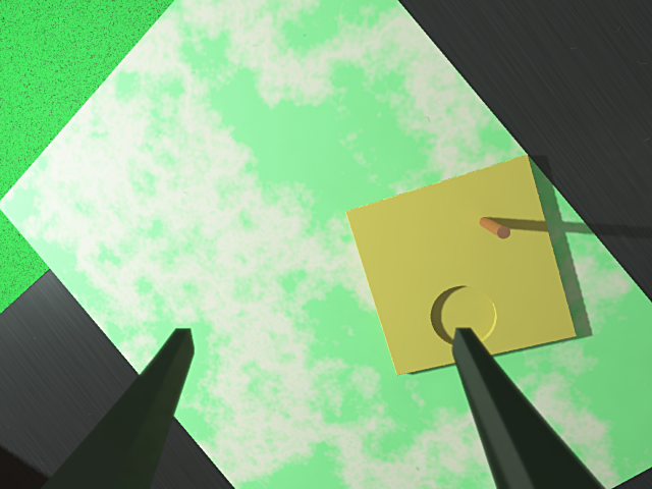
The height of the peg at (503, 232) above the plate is 65 millimetres.
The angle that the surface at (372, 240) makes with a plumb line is 90 degrees.
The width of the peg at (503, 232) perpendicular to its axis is 8 millimetres.
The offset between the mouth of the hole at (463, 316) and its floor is 6 millimetres.
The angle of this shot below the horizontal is 76 degrees.
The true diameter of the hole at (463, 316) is 51 millimetres.
